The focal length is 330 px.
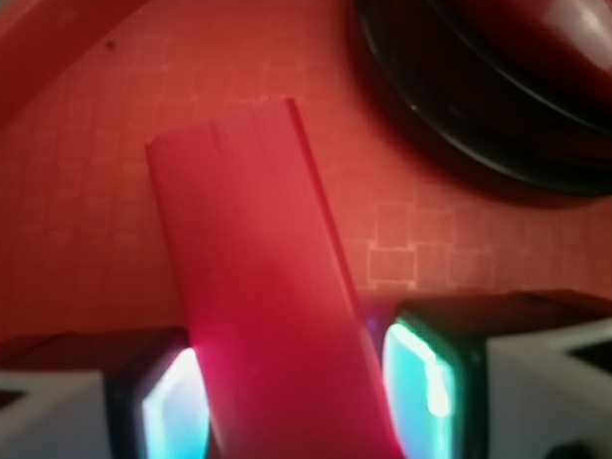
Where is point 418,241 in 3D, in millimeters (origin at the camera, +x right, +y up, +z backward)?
(24, -3, -69)

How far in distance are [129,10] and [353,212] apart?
2.96 inches

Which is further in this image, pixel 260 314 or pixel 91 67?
pixel 91 67

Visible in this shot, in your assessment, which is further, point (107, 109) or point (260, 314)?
point (107, 109)

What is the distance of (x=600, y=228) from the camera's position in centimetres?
7.0

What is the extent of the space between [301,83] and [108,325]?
0.222 feet

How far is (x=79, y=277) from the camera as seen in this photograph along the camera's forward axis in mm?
67

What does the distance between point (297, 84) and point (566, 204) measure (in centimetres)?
6.6

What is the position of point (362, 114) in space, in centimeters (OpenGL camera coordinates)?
(1.3, 2.6, -7.3)

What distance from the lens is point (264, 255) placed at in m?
0.054

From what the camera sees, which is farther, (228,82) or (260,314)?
(228,82)

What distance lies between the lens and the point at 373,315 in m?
0.066

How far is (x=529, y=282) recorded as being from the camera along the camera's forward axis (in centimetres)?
6.8

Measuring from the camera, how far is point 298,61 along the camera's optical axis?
0.075 metres

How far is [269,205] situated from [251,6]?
0.057 meters

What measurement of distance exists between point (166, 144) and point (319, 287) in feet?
0.120

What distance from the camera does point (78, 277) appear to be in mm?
67

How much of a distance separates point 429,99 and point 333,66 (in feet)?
0.077

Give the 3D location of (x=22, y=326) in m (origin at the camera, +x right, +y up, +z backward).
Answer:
(-0.062, -0.021, -0.064)

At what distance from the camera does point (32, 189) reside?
0.227 ft

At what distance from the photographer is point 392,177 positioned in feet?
0.233
